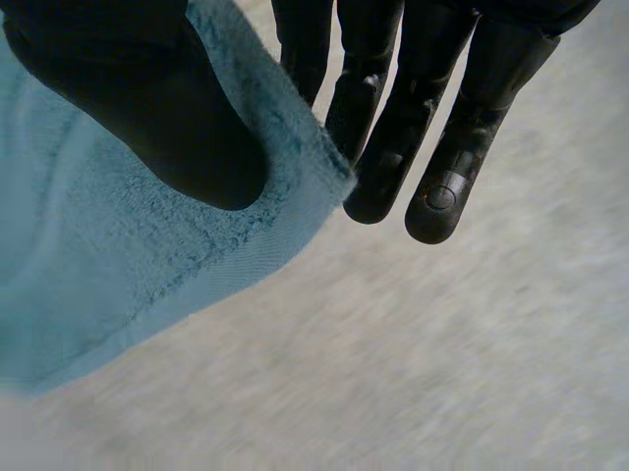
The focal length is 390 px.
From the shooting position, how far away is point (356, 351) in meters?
0.637

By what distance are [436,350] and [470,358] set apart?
6.6 cm

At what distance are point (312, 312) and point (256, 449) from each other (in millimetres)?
224

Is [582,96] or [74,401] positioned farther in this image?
[582,96]

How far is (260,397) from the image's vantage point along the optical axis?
0.598 metres

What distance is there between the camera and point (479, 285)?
27.21 inches

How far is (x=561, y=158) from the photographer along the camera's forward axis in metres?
0.742

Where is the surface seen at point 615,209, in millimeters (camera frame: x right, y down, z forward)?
(599, -45, 753)

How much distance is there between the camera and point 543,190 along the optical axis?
2.398 ft

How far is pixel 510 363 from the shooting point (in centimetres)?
68.9

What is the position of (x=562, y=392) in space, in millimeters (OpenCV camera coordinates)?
(461, 295, 703)

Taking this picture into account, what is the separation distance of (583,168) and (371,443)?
64.9 cm

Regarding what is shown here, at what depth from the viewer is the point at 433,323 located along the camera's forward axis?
0.668 m

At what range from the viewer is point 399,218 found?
67.5cm

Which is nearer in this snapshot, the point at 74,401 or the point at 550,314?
the point at 74,401

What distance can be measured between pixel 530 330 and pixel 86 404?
0.739m
